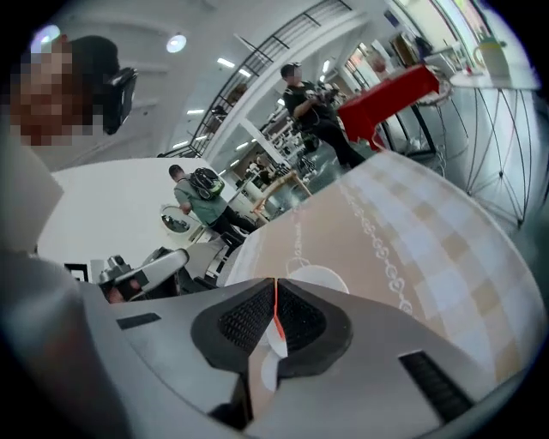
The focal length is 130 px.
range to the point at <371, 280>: 14.7 centimeters
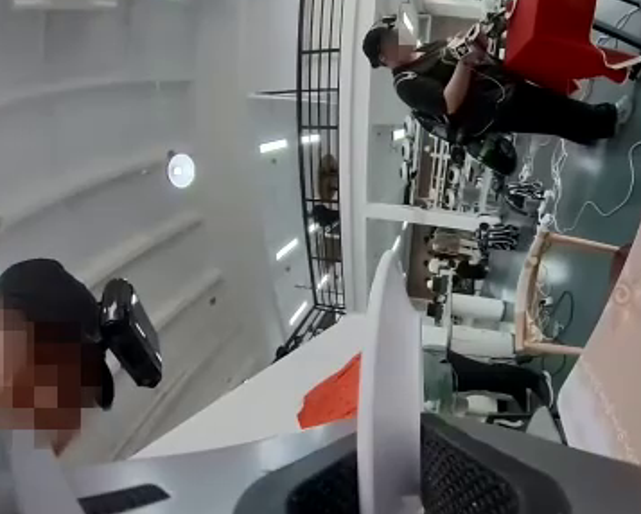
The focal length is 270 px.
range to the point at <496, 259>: 373.2 centimeters
